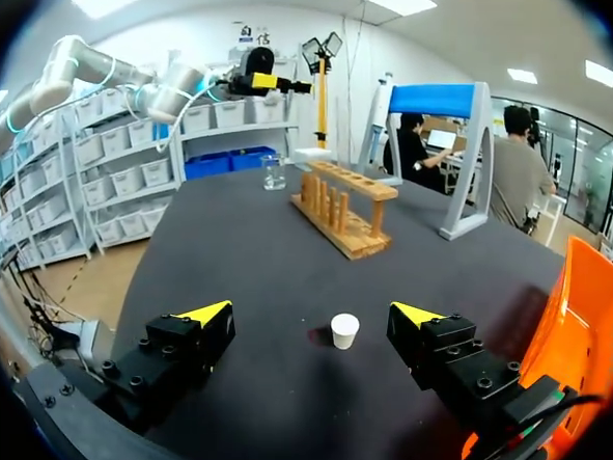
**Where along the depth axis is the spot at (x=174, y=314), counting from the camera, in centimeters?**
About 19.1 centimeters.

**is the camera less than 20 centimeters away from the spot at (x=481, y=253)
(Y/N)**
N

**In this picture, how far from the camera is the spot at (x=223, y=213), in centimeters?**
Close to 42.9 centimeters.

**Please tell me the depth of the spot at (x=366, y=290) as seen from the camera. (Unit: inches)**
Its depth is about 8.9 inches.

